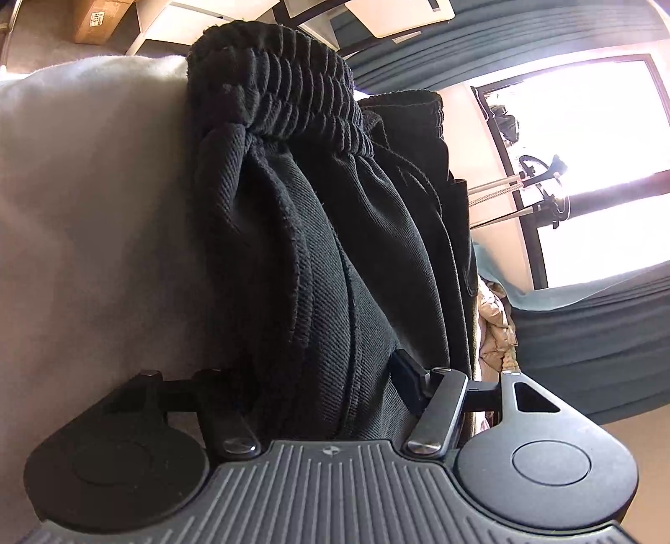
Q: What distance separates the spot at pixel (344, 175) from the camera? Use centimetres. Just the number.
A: 13.2
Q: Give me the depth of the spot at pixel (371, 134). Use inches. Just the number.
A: 8.7
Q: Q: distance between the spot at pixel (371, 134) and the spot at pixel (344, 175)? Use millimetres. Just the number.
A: 114
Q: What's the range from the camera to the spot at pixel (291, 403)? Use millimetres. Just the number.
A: 99
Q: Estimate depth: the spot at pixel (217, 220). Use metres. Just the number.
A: 0.080
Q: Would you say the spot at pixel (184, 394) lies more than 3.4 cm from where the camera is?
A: yes
